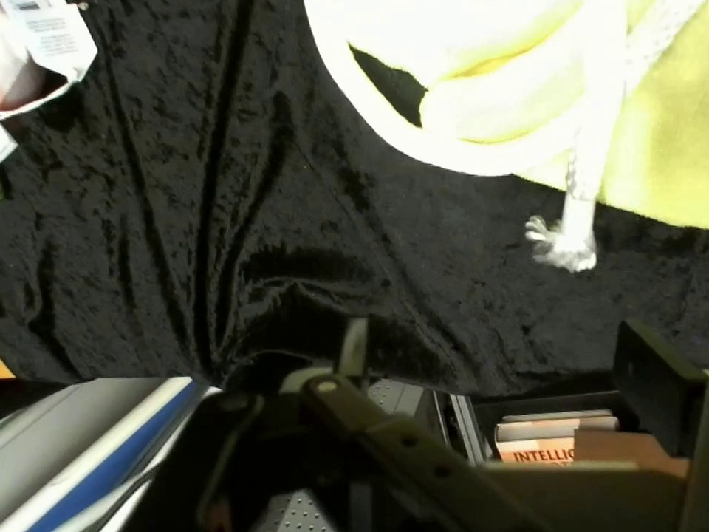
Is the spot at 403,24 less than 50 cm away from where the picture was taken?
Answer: Yep.
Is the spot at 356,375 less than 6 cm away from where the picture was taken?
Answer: Nope.
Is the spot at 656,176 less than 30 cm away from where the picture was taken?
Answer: Yep.
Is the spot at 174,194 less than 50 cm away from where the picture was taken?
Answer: Yep.
